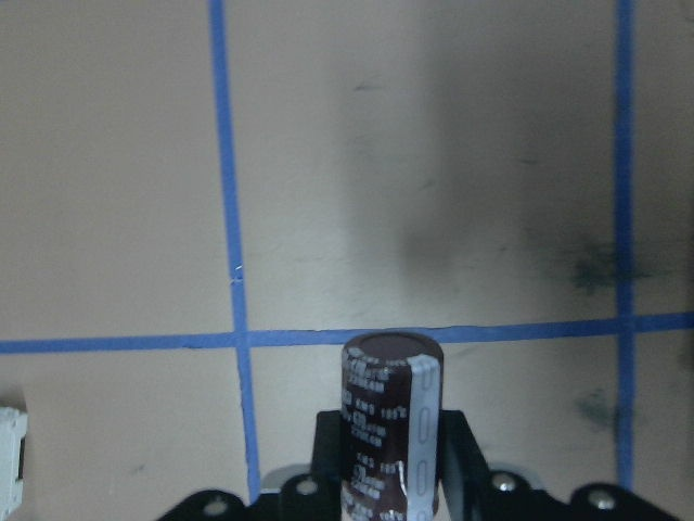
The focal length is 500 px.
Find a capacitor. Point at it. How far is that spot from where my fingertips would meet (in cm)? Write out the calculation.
Where the fingertips would meet: at (388, 442), depth ≈ 16.0 cm
Capacitor: at (392, 369), depth ≈ 14.5 cm
Ahead = object depth - fingertip depth = 14.5 - 16.0 = -1.5 cm
Right of the fingertips ≈ 0.0 cm
Down from the fingertips ≈ -2.7 cm
Total distance = sqrt(ahead^2 + right^2 + down^2) = sqrt((-1.5)^2 + 0.0^2 + (-2.7)^2) = 3.1 cm
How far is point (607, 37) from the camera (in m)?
0.279
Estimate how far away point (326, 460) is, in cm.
12.8
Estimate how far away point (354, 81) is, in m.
0.297
